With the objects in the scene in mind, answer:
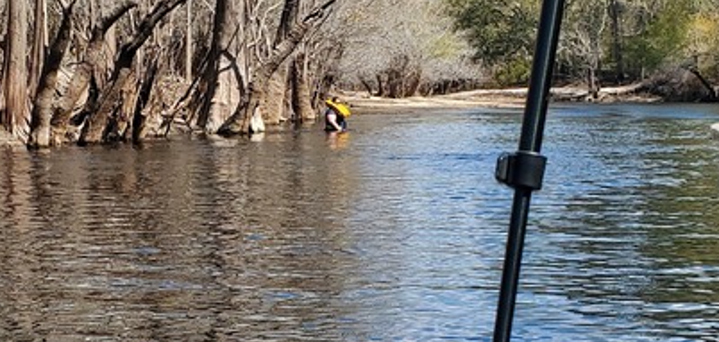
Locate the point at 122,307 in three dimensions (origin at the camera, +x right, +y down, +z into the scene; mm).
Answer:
(-1446, 830, 9722)

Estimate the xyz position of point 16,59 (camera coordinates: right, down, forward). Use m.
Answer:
(-6.75, -2.19, 31.36)

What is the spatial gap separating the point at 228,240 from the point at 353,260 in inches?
72.9

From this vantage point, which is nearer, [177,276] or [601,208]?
[177,276]

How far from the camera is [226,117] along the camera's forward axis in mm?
41258

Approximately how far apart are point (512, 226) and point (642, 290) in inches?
347

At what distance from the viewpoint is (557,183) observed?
21812 millimetres

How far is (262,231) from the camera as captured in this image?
14751 millimetres

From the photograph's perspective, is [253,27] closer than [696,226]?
No

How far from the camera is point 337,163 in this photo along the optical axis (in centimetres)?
2648

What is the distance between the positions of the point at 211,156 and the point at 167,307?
1901 centimetres

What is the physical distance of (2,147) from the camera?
102ft

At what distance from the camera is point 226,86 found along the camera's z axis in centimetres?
4227

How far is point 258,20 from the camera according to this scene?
47224mm

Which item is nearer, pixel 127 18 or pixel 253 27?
pixel 127 18

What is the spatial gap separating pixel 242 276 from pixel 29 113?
898 inches

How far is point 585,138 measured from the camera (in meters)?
36.9

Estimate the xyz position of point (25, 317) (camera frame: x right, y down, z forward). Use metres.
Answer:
(-1.95, 0.86, 9.29)

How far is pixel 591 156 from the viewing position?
2884 cm

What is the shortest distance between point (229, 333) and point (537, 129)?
266 inches

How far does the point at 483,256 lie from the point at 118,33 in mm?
32815

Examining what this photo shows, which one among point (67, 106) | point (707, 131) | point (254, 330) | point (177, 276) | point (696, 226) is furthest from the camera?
point (707, 131)

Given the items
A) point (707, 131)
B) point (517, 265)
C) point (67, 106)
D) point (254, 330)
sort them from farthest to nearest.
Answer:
point (707, 131) → point (67, 106) → point (254, 330) → point (517, 265)
